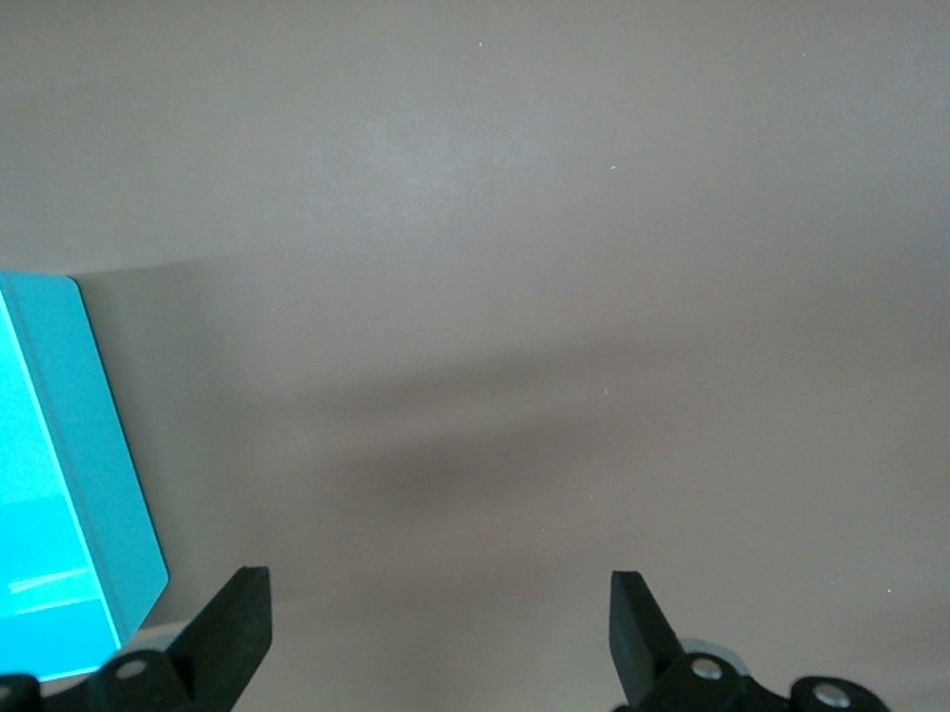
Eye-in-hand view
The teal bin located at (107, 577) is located 16 inches from the end effector's fingertips.
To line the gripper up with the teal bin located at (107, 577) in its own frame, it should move 11 inches left and 5 inches down.
